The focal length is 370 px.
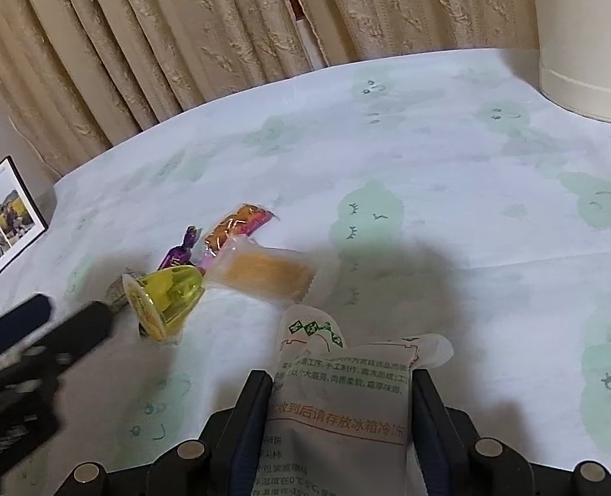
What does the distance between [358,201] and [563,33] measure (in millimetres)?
225

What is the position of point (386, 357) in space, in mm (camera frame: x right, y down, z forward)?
(25, 34, 108)

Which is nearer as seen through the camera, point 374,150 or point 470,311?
point 470,311

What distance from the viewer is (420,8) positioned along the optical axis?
0.662 meters

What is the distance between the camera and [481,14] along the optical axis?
2.066ft

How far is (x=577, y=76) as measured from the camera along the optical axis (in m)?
0.209

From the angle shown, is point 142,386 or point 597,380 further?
point 142,386

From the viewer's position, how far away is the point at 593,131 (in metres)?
0.206

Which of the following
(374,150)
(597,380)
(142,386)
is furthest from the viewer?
(374,150)

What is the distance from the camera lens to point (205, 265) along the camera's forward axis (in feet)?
0.759

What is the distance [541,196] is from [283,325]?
163 mm

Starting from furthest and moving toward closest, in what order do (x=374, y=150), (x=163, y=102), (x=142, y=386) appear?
(x=163, y=102)
(x=374, y=150)
(x=142, y=386)

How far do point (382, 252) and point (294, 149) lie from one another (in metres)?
0.157

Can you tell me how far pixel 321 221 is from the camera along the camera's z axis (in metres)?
0.226

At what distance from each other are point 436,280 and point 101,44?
999 millimetres

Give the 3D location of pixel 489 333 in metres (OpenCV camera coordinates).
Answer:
(0.076, 0.035, 0.135)

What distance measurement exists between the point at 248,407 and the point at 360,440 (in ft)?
0.107

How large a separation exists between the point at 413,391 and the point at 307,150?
241 mm

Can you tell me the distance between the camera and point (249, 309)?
0.195m

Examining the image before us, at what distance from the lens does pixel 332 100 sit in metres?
0.365

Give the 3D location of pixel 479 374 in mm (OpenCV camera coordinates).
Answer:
(68, 49, 125)

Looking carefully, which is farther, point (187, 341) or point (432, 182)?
point (432, 182)

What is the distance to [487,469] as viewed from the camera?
0.060m
